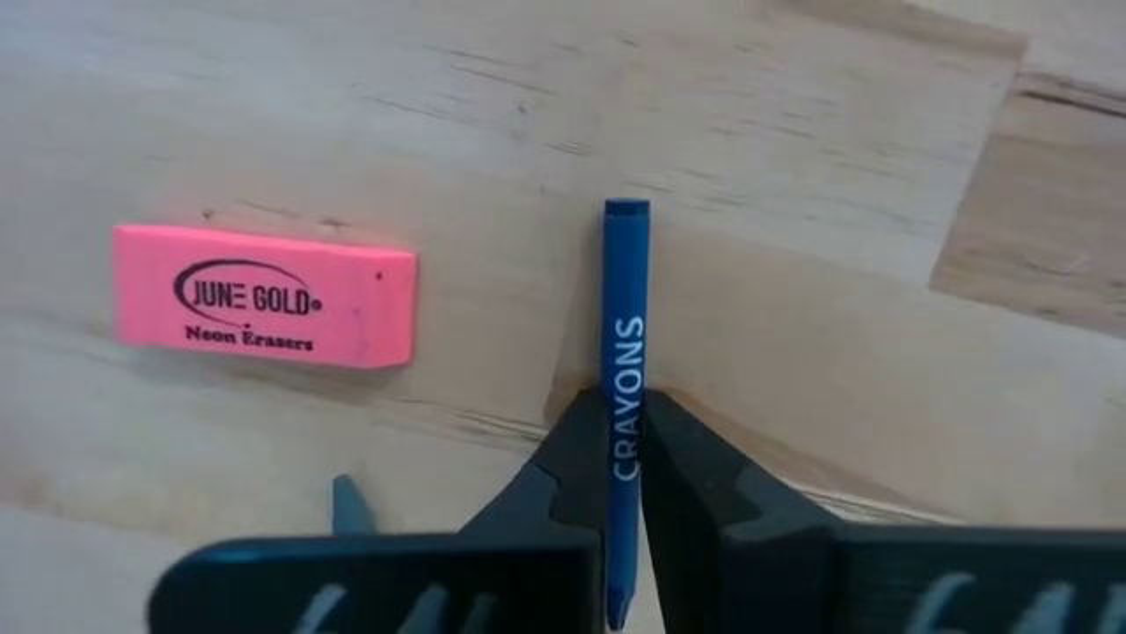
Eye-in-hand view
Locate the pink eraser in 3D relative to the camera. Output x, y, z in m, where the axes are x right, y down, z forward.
(-0.058, -0.004, 0.097)

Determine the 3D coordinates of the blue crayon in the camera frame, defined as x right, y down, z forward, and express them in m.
(0.009, -0.017, 0.093)

